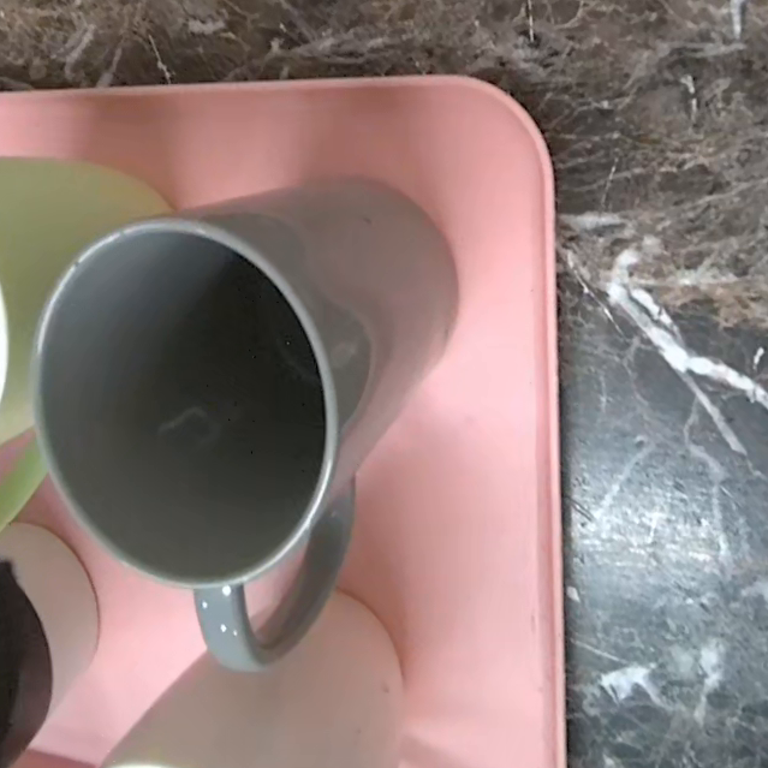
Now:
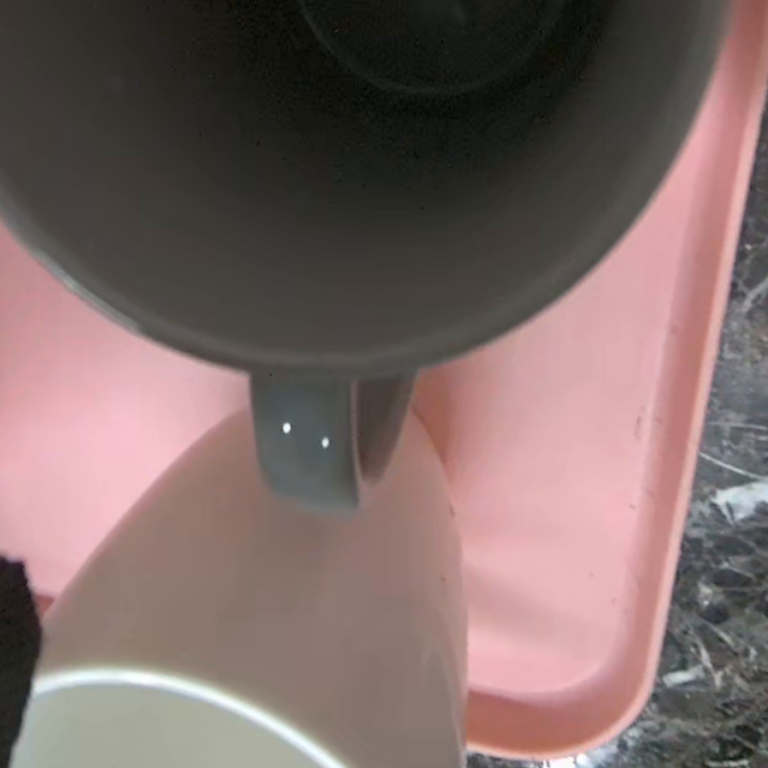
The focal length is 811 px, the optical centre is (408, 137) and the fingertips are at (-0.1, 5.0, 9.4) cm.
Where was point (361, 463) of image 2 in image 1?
[265, 637]
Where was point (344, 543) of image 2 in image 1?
[289, 704]
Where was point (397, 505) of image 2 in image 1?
[326, 677]
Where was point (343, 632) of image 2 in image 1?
[287, 764]
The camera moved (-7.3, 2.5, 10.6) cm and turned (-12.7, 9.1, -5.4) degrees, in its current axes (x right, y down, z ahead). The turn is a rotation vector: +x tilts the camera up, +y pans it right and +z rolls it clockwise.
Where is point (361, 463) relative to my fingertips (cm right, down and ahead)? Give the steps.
Same point in image 1: (265, 637)
Lens distortion: small
Corrected for the turn = (265, 637) rotated by (12.7, -9.1, 5.4) degrees = (112, 411)
Shift in x = 112 - 361 = -249 px
Pixels from centre = 112 - 408 = -296 px
Depth = (focal length · move right - pixels from centre · move ahead) / shift = (811 · (-7.3) - (-296) · 10.6) / (-249) = (-5920.3 - (-3137.6)) / (-249) = -2782.7 / (-249) = 11.2 cm
Right of the camera ≈ -0.7 cm
Down from the camera ≈ 4.2 cm
From the fingertips = (right, down, depth) - fingertips = (-0.7, 4.2, 11.2) - (-0.1, 5.0, 9.4) = (-0.6, -0.8, 1.8) cm
If I closed now, would that point be between the fingertips? no
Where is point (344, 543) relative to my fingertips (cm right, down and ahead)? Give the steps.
Same point in image 1: (289, 704)
Lens distortion: small
Corrected for the turn = (289, 704) rotated by (12.7, -9.1, 5.4) degrees = (133, 467)
Shift in x = 133 - 344 = -211 px
Pixels from centre = 133 - 408 = -275 px
Depth = (focal length · move right - pixels from centre · move ahead) / shift = (811 · (-7.3) - (-275) · 10.6) / (-211) = (-5920.3 - (-2915)) / (-211) = -3005.3 / (-211) = 14.2 cm
Right of the camera ≈ -1.1 cm
Down from the camera ≈ 6.7 cm
From the fingertips = (right, down, depth) - fingertips = (-1.1, 6.7, 14.2) - (-0.1, 5.0, 9.4) = (-1.0, 1.7, 4.8) cm
If I closed now, would that point be between the fingertips? no
